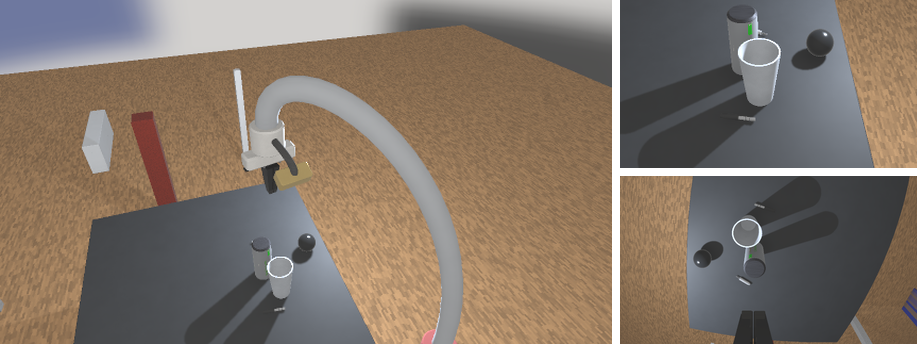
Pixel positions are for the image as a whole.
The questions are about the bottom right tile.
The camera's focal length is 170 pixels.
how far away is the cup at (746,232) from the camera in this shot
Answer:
About 48.2 centimeters from the camera.
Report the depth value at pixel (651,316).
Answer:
I'd say 169.3 centimeters.
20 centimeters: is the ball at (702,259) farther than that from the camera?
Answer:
yes
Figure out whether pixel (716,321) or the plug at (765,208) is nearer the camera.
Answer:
The nearer one is the plug at (765,208).
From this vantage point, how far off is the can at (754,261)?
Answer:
About 39.2 centimeters from the camera.
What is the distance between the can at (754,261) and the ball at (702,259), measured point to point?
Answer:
Best guess: 17.2 centimeters.
